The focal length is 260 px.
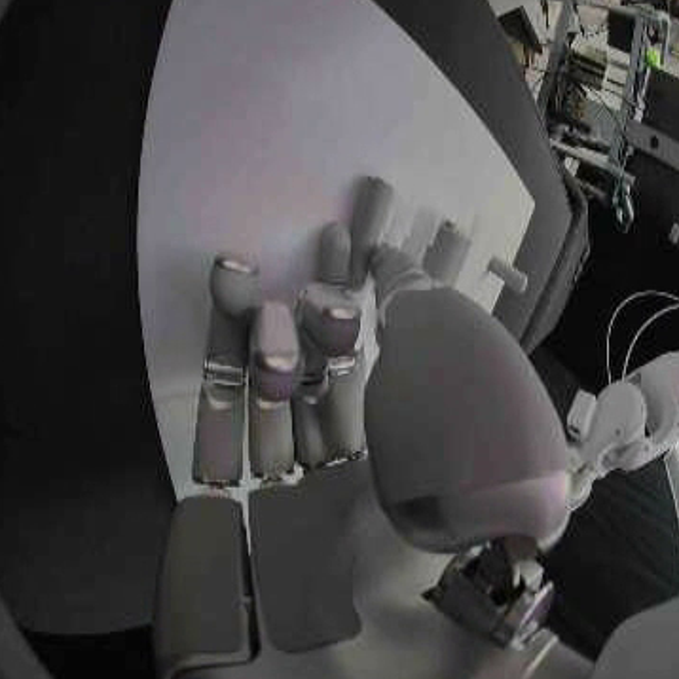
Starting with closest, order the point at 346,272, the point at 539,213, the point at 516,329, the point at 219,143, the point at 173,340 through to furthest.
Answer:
the point at 219,143 < the point at 173,340 < the point at 346,272 < the point at 539,213 < the point at 516,329

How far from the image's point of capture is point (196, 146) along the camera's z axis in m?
0.07

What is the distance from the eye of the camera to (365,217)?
0.387 feet

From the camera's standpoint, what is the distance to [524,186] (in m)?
0.21

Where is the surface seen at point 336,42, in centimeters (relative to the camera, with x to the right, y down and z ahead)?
(-0.5, -9.6, 7.5)

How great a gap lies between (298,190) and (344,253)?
0.03 metres

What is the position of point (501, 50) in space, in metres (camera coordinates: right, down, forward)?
(0.113, -0.169, 0.110)

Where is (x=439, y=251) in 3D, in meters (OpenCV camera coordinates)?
(0.059, -0.042, 0.139)

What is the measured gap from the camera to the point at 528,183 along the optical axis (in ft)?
0.71

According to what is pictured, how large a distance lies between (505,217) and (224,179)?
25.2 cm

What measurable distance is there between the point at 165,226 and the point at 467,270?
22.1 cm

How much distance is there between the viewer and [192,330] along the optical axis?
108 millimetres

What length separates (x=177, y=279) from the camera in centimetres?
9.4

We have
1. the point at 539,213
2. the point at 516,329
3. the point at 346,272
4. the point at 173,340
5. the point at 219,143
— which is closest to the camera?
the point at 219,143

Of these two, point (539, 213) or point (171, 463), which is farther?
point (539, 213)

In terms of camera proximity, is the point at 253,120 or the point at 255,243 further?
the point at 255,243

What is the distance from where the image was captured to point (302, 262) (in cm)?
12.2

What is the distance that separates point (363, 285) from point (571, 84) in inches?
51.39

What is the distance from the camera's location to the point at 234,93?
0.232 feet

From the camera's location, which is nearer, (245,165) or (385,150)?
(245,165)

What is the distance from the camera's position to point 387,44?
83 mm

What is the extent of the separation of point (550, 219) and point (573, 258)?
0.77m
